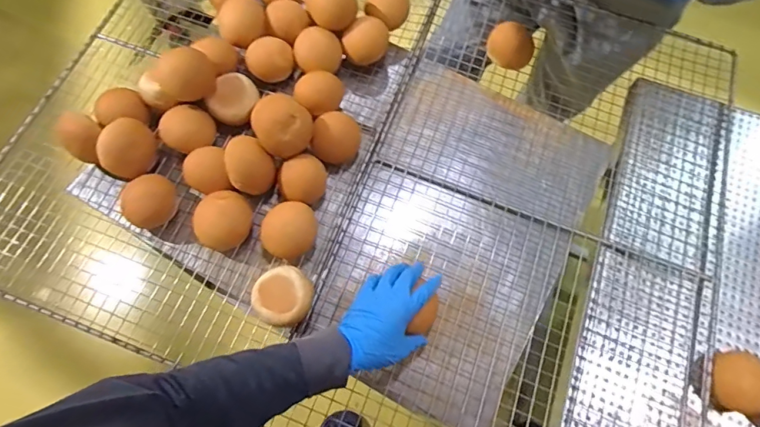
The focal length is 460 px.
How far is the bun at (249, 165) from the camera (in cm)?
67.8
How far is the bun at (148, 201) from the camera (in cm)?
68.0
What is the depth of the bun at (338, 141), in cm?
71.3
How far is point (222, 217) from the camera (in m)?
0.647
